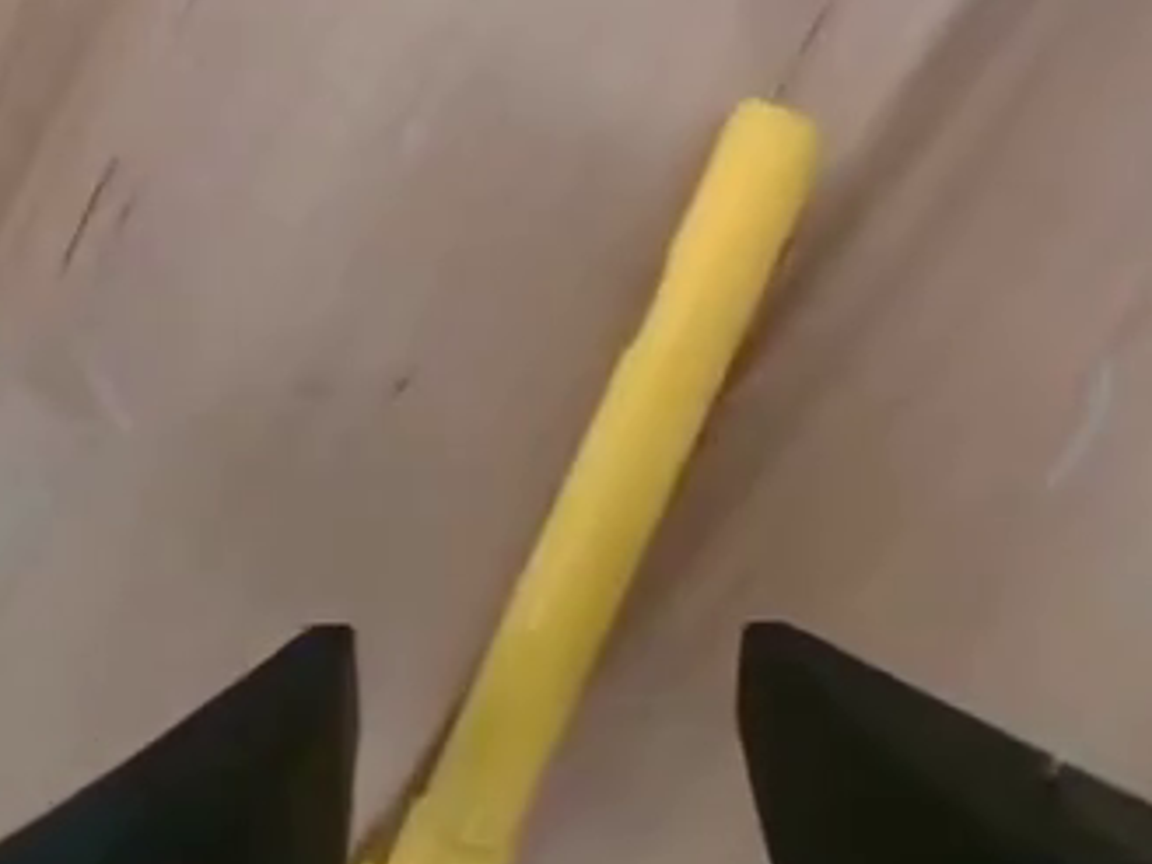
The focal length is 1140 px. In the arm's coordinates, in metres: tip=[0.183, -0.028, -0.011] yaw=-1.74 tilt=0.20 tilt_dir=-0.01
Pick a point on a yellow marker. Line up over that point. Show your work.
Yellow marker: pixel (628, 529)
Spot straight below the gripper: (558, 683)
Error right in the image ≈ 0.007 m
Error up in the image ≈ 0.015 m
Image right, in the arm's axes = (cos(yaw), sin(yaw)) = (cos(-1.74), sin(-1.74)) = (-0.168, -0.986)
Image up, in the arm's axes = (-sin(yaw), cos(yaw)) = (0.986, -0.168)
Move = error right · image right + error up · image up = 0.007 · (-0.168, -0.986) + 0.015 · (0.986, -0.168) = (0.014, -0.009) m
Target = tip + move = (0.183, -0.028) + (0.014, -0.009) = (0.197, -0.037) m
Length of the move = √(0.014² + (-0.009)²) = 0.017 m
Lined up before the move (within 0.02 m)? 0.017 < 0.02, so yes
